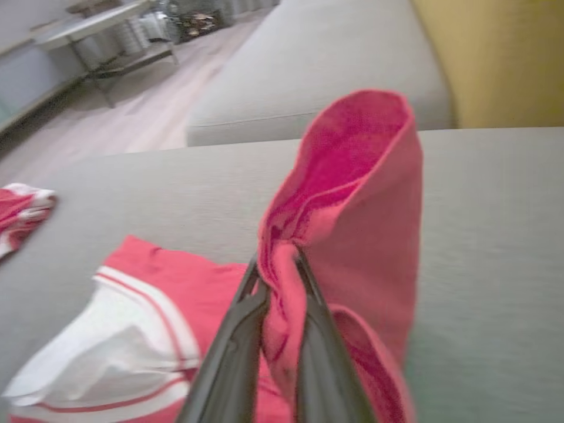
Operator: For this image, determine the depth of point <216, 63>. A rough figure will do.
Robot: 214 cm.
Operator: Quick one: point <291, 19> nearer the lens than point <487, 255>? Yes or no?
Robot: No.
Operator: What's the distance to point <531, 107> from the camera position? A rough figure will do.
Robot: 44 cm.
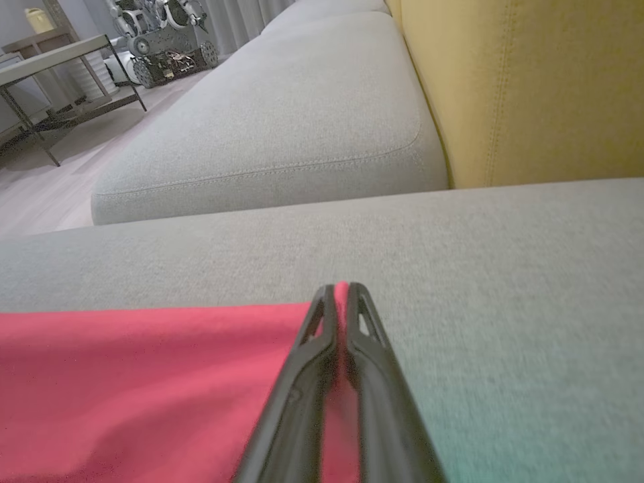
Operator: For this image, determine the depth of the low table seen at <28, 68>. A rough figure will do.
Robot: 165 cm.
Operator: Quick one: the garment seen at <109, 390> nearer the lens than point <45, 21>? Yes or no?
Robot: Yes.
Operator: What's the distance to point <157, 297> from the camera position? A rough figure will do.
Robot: 22 cm.
